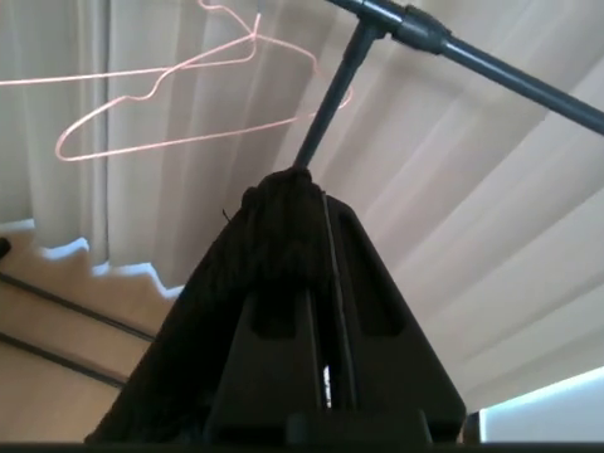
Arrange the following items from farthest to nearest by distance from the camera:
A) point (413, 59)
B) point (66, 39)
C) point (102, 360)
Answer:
point (102, 360) > point (66, 39) > point (413, 59)

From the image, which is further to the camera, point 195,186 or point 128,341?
point 128,341

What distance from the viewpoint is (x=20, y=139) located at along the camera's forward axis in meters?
1.078

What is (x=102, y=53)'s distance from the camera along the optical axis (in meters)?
0.781

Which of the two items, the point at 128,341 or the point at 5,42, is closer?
the point at 5,42

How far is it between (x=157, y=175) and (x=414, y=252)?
0.683 metres

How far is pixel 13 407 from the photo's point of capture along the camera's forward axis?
3.507 feet

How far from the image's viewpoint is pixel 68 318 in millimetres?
1257

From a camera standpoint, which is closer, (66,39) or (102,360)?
(66,39)

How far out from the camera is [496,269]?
3.225 ft

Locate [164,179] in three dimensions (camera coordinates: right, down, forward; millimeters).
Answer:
(-364, -125, 1068)

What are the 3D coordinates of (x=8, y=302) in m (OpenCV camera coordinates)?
(-0.911, 0.236, 1.220)

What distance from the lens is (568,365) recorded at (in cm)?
118.7

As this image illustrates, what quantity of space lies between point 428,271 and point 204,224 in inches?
24.33

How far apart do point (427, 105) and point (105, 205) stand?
2.871 ft

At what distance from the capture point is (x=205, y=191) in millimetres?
1057

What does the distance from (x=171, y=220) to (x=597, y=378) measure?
1.244 m

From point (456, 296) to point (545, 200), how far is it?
1.200ft

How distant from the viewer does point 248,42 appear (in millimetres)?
743

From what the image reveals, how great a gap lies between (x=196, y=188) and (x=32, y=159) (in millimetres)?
457

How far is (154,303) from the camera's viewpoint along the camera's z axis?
54.85 inches

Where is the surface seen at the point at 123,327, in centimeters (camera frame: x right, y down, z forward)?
(-57.6, 32.7, 129.8)

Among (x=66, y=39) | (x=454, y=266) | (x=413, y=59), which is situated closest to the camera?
(x=413, y=59)
